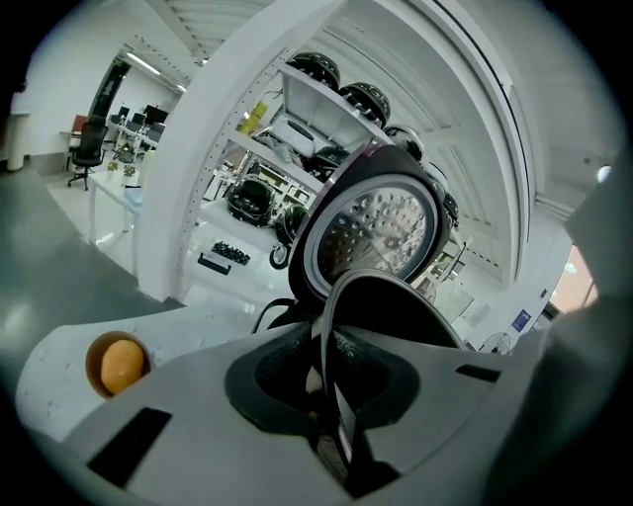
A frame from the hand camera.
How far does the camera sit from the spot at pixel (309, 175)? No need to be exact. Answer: About 68 cm.
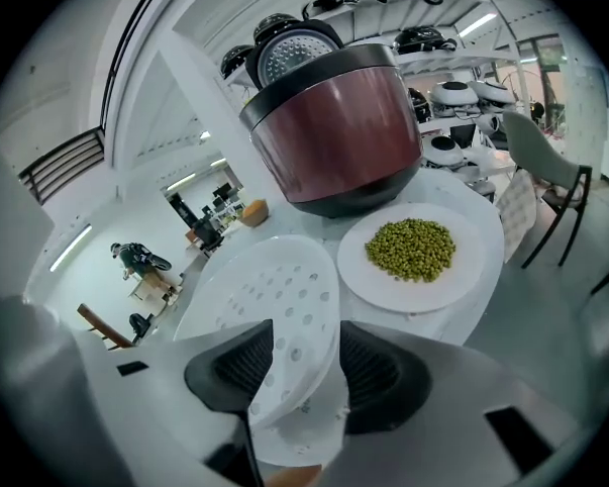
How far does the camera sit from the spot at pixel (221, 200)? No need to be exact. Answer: About 536 cm.
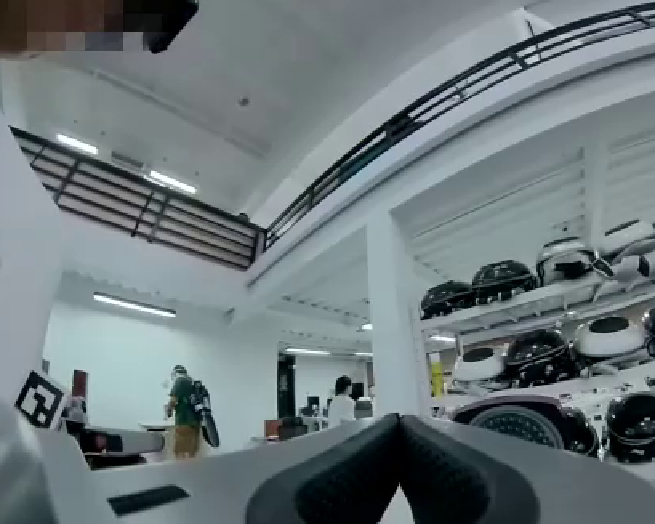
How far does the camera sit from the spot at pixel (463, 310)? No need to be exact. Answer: About 106 cm.
